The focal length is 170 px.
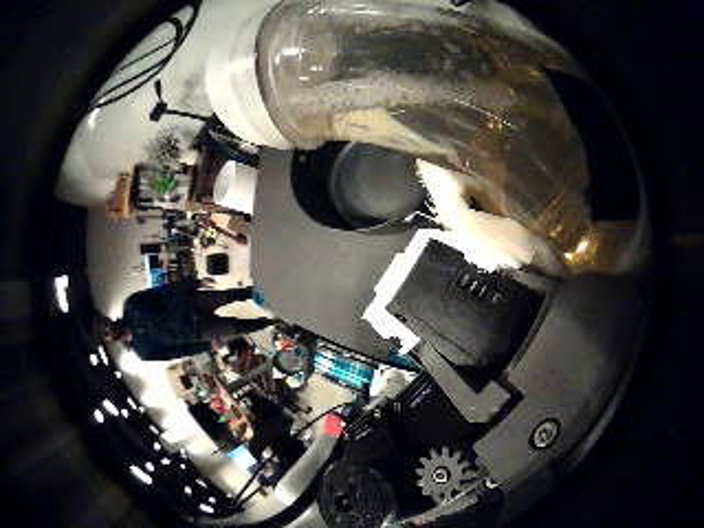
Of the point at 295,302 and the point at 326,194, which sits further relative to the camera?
the point at 295,302

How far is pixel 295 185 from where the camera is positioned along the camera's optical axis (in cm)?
28.6

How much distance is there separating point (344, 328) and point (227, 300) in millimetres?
1357

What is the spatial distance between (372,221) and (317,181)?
0.505 ft

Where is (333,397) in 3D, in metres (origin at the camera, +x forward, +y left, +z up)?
(1.666, 0.208, -1.630)

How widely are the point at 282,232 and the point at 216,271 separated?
242.0 centimetres

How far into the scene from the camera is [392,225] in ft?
0.739

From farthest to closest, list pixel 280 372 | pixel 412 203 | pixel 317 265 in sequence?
pixel 280 372
pixel 317 265
pixel 412 203

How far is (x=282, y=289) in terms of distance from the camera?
50.6 centimetres

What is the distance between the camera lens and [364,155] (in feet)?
1.172

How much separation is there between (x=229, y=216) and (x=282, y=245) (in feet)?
4.318

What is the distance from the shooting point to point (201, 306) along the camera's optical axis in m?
1.009

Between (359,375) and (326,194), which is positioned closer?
(326,194)

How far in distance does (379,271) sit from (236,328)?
1430 millimetres

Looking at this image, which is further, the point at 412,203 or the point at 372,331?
the point at 372,331

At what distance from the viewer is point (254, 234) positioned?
1.836ft

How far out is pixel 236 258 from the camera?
7.145 ft

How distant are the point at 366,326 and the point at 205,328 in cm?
128.4

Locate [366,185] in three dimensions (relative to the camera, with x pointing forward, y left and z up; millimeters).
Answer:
(362, -35, 167)

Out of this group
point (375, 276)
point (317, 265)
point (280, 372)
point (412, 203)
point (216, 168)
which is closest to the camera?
point (412, 203)

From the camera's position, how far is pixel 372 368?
50.0 cm

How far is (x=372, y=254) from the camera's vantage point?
1.219 ft

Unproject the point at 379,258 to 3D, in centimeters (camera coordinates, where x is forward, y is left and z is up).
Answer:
(36.5, -6.2, 0.4)
